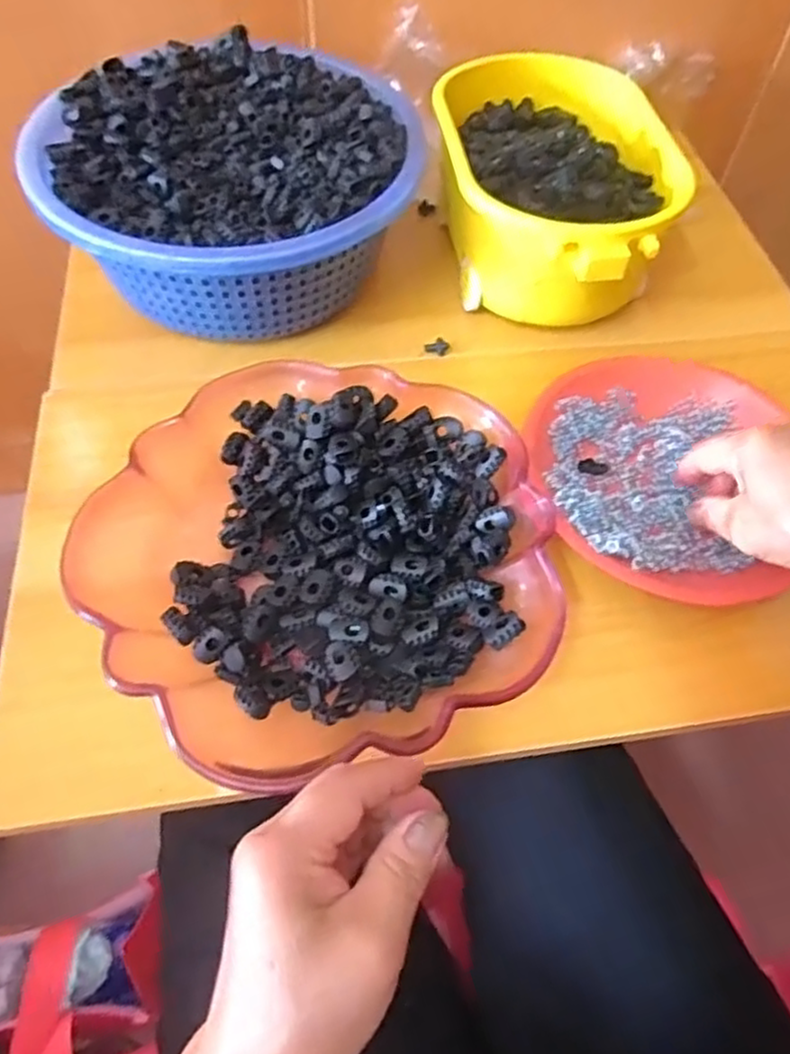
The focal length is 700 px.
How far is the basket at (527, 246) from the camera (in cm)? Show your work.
Endpoints: (554, 53), (554, 328)
Actual size ≈ 22.2 cm
Size in pixels = 328 − 53 = 275 px
Distance from the camera = focal length × actual size ÷ size in pixels = 700 × 22.2 ÷ 275 = 56.5 cm
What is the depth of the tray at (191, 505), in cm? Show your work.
Endpoints: (60, 576), (559, 576)
Actual size ≈ 28.2 cm
Size in pixels = 559 − 60 = 499 px
Distance from the camera = focal length × actual size ÷ size in pixels = 700 × 28.2 ÷ 499 = 39.6 cm
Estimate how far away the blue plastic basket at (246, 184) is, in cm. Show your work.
Endpoints: (13, 158), (427, 158)
Actual size ≈ 31.6 cm
Size in pixels = 427 − 13 = 414 px
Distance from the camera = focal length × actual size ÷ size in pixels = 700 × 31.6 ÷ 414 = 53.4 cm
